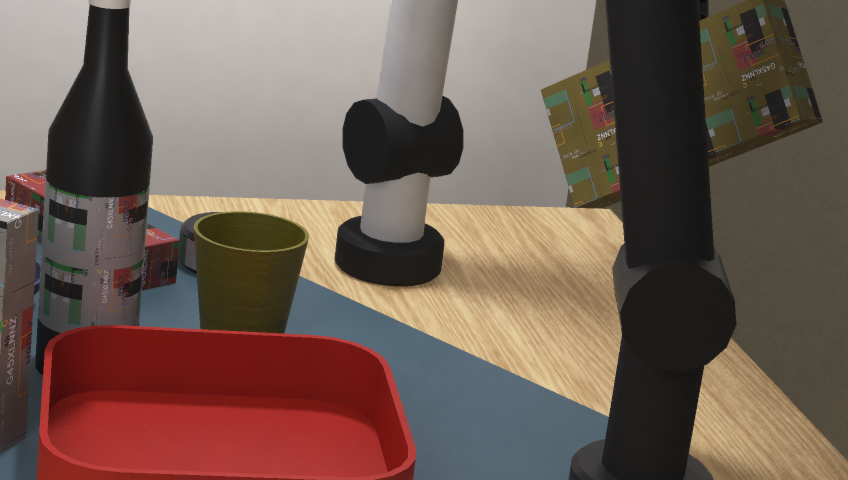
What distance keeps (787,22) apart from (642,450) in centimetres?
32.3

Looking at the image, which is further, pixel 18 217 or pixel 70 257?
pixel 70 257

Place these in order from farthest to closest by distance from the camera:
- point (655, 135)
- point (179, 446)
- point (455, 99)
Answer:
point (455, 99)
point (179, 446)
point (655, 135)

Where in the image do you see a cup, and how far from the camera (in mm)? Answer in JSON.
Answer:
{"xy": [247, 275], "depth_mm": 1567}

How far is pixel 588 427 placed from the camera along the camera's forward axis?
61.43 inches

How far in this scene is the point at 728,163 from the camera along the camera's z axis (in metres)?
4.42

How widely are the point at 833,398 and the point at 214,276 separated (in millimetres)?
1879

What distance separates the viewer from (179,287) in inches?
68.19

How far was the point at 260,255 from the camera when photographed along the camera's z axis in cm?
156.0

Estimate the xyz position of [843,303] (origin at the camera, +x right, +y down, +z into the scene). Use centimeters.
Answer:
(75.4, 11.4, 367.5)

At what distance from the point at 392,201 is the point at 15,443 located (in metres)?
0.48

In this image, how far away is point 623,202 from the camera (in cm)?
135.2

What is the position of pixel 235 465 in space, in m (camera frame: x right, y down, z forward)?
(-0.131, 0.157, 1.424)

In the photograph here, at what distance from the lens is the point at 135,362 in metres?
1.51

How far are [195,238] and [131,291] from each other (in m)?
0.09

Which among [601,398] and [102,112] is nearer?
[102,112]

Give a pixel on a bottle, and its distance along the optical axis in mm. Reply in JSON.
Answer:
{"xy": [95, 190], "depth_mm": 1471}

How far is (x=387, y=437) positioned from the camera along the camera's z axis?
4.762ft

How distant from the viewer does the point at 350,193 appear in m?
2.17
